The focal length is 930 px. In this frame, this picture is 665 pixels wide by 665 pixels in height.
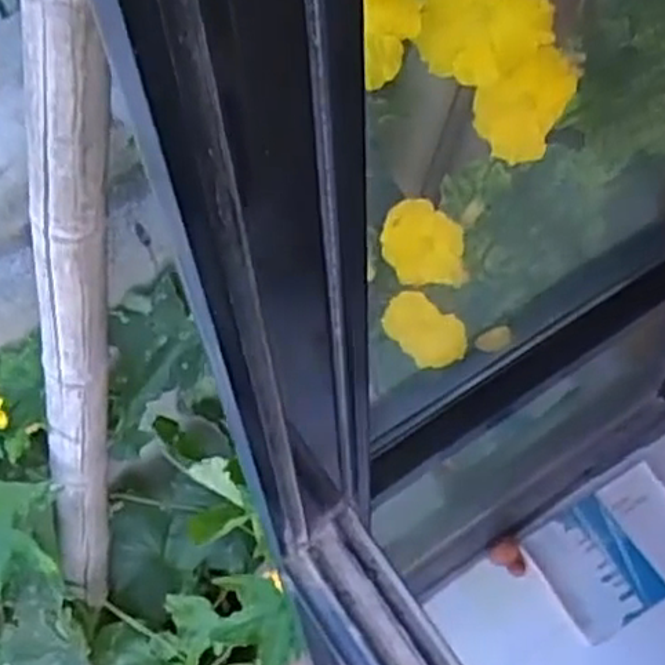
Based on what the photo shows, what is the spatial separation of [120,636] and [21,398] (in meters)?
0.58

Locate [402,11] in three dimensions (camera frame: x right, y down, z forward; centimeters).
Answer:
(4.9, -22.5, 65.1)

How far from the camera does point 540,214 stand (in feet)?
3.46

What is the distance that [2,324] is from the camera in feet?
4.15

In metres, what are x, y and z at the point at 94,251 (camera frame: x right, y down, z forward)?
(-0.248, -0.084, 0.973)

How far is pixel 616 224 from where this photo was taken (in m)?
1.04

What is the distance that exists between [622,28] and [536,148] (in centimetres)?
32.1

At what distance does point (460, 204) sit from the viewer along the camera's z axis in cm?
104.9

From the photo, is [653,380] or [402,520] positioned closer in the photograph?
[402,520]

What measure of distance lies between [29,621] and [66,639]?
6.9 cm

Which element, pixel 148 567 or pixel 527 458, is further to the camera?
pixel 148 567

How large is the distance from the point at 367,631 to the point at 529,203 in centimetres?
51.6

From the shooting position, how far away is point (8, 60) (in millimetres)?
1115

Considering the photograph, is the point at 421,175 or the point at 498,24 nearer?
the point at 498,24

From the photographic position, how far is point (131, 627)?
1.67 m

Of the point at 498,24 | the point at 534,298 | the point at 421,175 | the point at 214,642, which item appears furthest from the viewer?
the point at 214,642

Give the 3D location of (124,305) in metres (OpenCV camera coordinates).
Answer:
(-0.310, -0.040, 1.394)

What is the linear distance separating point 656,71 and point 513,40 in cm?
45.1

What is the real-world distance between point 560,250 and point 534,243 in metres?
0.03

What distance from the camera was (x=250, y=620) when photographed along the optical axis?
1.31 metres

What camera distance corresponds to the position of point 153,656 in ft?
5.45

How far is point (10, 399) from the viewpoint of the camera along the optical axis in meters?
1.32

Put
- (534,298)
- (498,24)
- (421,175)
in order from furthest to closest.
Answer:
(421,175)
(534,298)
(498,24)
